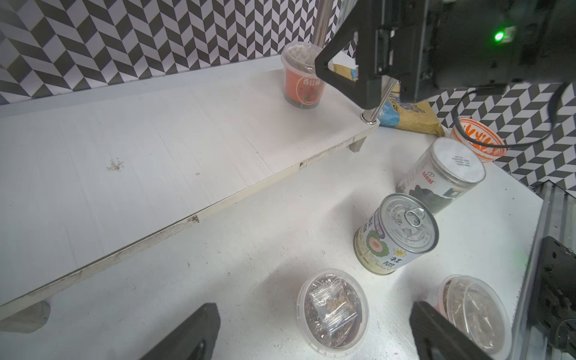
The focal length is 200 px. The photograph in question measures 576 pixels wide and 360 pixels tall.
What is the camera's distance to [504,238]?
1.204 ft

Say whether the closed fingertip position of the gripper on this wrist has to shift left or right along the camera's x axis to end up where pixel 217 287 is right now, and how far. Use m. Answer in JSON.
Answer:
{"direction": "left", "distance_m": 0.100}

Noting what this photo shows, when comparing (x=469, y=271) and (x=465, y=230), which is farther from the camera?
(x=465, y=230)

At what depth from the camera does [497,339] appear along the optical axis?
0.691 ft

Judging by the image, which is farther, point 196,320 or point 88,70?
point 88,70

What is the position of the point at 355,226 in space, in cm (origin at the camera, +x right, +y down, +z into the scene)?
(7.8, 4.9, 31.4)

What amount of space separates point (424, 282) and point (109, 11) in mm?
618

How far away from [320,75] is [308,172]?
167mm

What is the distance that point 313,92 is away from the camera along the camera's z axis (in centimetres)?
32.2

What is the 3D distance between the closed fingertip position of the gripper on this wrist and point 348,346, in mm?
114

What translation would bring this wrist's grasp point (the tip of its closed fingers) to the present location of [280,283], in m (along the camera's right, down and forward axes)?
(-0.030, 0.054, 0.152)

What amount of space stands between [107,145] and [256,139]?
16.8cm

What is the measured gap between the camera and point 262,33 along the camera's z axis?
509 millimetres

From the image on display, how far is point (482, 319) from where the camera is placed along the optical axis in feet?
0.707

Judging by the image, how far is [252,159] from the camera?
0.264 metres

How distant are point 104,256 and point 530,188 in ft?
2.722

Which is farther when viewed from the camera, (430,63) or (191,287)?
(191,287)

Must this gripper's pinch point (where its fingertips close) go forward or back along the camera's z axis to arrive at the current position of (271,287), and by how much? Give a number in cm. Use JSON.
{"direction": "forward", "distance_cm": 14.8}

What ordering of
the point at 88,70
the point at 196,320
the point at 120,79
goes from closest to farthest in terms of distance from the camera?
1. the point at 196,320
2. the point at 88,70
3. the point at 120,79

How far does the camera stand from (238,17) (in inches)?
17.80

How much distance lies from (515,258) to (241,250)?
1.497ft

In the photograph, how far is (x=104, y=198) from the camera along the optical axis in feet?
0.646

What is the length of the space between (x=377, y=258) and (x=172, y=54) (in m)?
0.521

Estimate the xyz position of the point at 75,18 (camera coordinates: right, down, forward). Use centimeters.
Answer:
(-34.4, -24.4, 30.4)

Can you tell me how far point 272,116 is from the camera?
0.319 meters

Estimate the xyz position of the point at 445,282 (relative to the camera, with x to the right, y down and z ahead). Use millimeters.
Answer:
(165, 99, 238)

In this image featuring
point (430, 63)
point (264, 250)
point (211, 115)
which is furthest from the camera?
point (211, 115)
